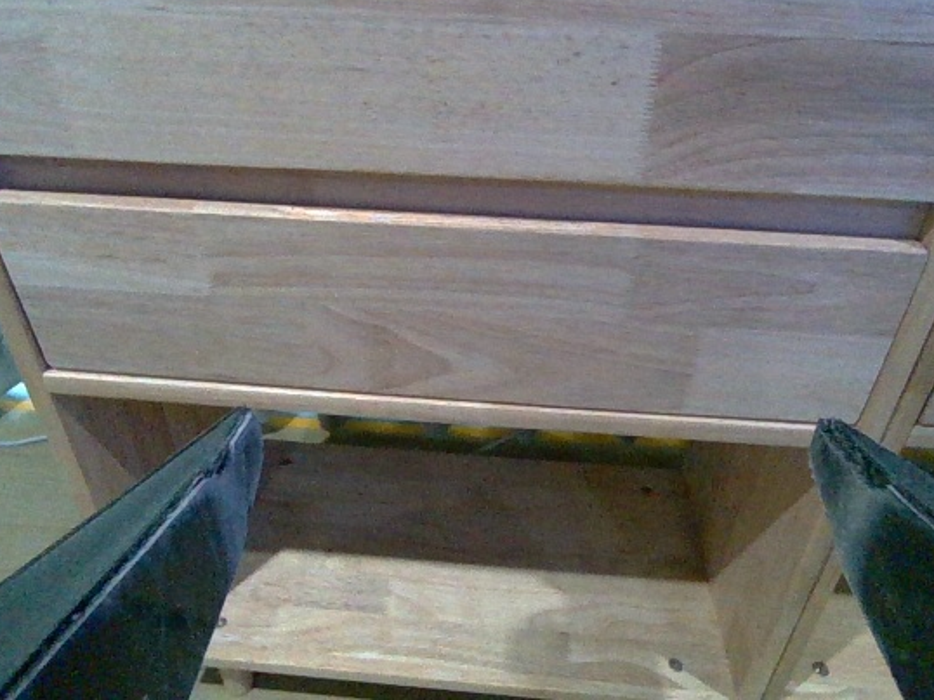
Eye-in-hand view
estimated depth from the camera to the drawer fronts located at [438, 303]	0.419 metres
